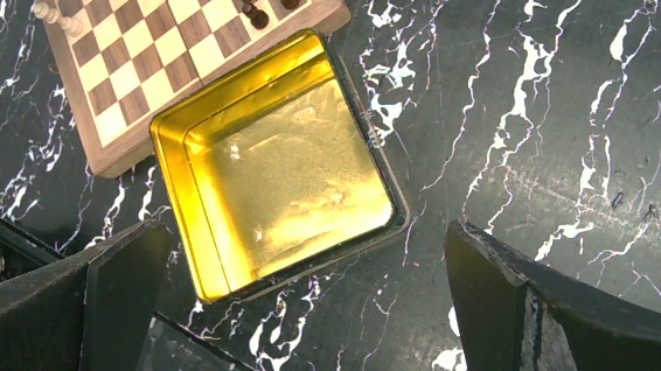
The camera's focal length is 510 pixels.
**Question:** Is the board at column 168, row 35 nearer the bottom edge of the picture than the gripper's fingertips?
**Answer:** No.

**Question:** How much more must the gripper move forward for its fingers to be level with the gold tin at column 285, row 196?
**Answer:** 18.1 centimeters ahead.

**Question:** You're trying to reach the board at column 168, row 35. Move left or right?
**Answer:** Left, as far as I can tell.

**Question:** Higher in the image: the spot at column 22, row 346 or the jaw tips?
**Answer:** In the image, the jaw tips appear higher than the spot at column 22, row 346.

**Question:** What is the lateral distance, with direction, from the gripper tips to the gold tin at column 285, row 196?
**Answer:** About 2.7 centimeters left, I think.

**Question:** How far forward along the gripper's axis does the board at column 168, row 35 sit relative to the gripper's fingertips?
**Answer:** Roughly 32.6 centimeters ahead of the tips.

